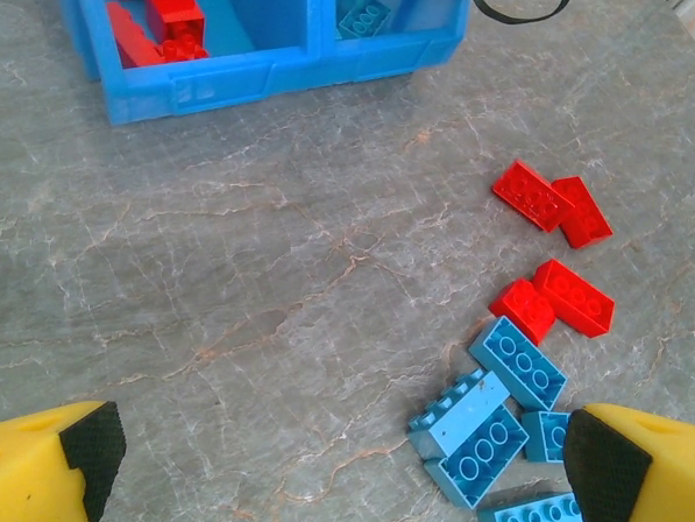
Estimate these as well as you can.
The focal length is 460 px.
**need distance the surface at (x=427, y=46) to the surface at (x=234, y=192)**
21.4 cm

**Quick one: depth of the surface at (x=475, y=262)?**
37.5 cm

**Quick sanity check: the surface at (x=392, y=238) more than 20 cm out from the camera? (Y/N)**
Y

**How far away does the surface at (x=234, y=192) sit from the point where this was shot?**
32.9 cm

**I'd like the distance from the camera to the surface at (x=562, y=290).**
36.3 cm

